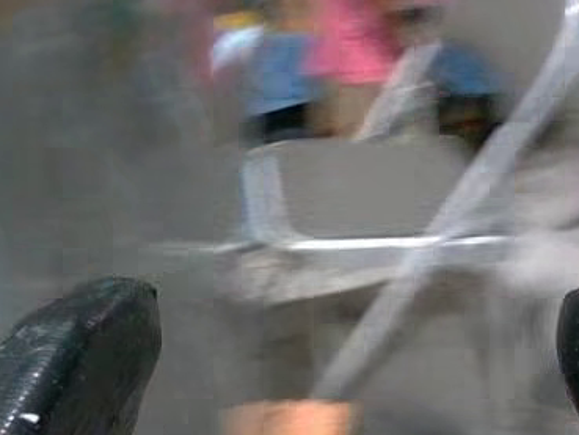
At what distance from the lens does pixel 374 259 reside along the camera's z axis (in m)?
0.90

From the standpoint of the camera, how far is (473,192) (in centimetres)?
85.3

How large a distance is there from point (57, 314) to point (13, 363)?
1.1 cm

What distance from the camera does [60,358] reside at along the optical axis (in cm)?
7.0

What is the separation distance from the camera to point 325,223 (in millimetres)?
925

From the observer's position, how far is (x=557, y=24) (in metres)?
0.83

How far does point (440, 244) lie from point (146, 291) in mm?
814

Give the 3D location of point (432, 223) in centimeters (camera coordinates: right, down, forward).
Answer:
(20.5, 1.0, 91.7)

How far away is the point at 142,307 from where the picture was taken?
0.307 feet

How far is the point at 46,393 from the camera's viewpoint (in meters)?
0.07

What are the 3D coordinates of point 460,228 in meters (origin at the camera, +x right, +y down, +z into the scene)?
(0.240, 0.016, 0.893)

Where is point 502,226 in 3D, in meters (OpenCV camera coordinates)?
(0.303, 0.014, 0.902)

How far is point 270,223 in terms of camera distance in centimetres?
93.2

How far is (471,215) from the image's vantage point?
891mm
